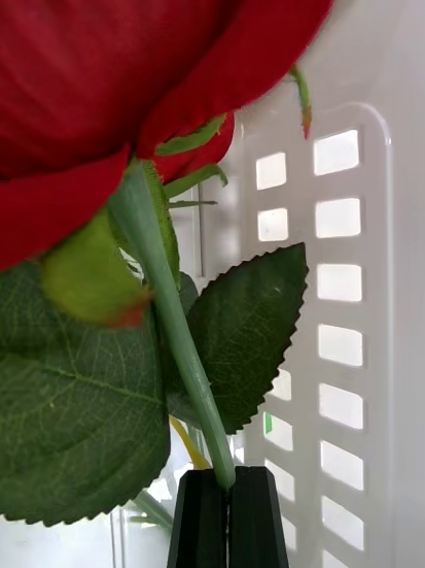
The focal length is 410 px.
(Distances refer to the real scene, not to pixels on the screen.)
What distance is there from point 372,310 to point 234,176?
0.10 meters

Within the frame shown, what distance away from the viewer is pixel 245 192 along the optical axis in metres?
0.21

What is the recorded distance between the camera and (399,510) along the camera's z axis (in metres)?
0.15

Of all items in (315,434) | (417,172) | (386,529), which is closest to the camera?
(417,172)

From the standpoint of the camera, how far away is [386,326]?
14.6cm

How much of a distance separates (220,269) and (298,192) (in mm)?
56

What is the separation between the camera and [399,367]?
0.470ft

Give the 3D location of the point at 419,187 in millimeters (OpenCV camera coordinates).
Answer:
(68, -32, 131)

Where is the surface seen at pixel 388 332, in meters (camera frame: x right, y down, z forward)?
(0.064, 0.018, 0.145)

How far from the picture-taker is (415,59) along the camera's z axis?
12.6 centimetres

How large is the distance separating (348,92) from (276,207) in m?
0.06

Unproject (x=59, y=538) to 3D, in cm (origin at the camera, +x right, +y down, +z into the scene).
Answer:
(-6.5, 10.8, 17.3)

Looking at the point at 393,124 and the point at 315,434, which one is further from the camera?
the point at 315,434

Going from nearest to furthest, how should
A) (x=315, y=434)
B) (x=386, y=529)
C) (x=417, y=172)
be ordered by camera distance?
(x=417, y=172), (x=386, y=529), (x=315, y=434)

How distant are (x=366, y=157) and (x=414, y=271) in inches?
1.78

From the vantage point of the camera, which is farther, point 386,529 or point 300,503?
point 300,503

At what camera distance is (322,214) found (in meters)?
0.17

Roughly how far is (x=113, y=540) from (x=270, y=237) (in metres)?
0.16

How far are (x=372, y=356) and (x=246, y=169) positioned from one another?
111mm

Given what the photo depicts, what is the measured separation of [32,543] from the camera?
168 millimetres

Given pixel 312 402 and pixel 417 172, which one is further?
pixel 312 402

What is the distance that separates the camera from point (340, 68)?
0.15 metres

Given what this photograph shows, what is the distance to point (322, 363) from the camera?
0.17 meters
